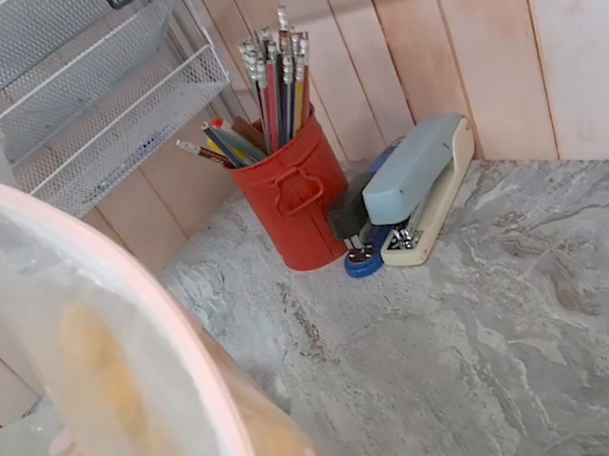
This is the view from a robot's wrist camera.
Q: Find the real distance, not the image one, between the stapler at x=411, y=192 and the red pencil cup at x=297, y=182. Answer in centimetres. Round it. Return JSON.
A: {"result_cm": 10}
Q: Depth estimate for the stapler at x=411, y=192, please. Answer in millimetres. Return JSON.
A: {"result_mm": 441}
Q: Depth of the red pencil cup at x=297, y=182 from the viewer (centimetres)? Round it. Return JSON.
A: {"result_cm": 48}
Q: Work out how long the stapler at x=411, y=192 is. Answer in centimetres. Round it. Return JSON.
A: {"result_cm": 14}
